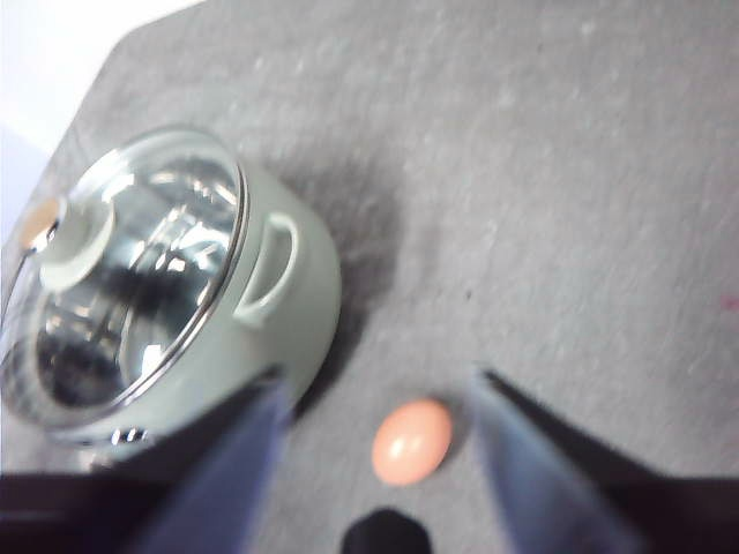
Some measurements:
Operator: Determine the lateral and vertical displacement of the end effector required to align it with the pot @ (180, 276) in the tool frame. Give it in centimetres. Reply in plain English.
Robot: The in-plane displacement from the gripper axis to the pot @ (180, 276) amounts to 17.5 centimetres to the left and 9.6 centimetres down.
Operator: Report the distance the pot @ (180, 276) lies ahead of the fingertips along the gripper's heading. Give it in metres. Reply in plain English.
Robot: The remaining forward travel before the fingers are even with the pot @ (180, 276) is 0.317 metres.
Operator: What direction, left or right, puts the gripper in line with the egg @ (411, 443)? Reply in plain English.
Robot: The lateral correction needed for the egg @ (411, 443) is to the right.
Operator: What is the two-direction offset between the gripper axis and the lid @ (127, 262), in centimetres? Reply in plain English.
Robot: In the gripper's own frame, pointing the fingers straight at the lid @ (127, 262) calls for a shift of 21.2 centimetres to the left and 7.8 centimetres down.
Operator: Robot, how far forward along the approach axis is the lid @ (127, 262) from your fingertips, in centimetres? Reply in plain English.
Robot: Projected onto the approach axis, the distance from the fingertips to the lid @ (127, 262) comes to 30.2 centimetres.
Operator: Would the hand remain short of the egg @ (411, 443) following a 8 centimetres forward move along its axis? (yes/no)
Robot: Yes.
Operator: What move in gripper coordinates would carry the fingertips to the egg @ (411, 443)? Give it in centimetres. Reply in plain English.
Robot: Using the gripper's own axes, the move from the fingertips to the egg @ (411, 443) is 2.1 centimetres to the right, 14.1 centimetres down and 14.7 centimetres forward.
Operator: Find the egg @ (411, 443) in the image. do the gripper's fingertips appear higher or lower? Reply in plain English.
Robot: The gripper's fingertips are higher in the image.
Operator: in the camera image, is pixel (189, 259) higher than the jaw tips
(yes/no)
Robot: Yes.
